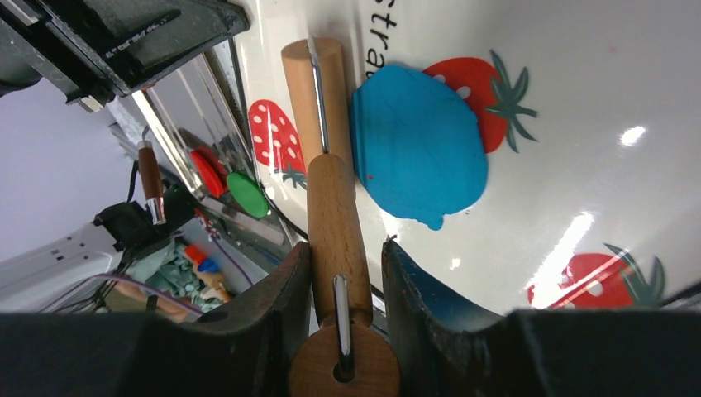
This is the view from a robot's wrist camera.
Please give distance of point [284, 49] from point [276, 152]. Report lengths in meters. 0.126 m
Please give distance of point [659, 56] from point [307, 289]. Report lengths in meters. 0.124 m
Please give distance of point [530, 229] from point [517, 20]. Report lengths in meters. 0.098 m
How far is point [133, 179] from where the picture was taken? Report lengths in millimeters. 579 mm
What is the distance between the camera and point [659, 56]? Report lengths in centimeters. 10.7 cm
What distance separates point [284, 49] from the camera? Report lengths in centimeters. 18.4 cm
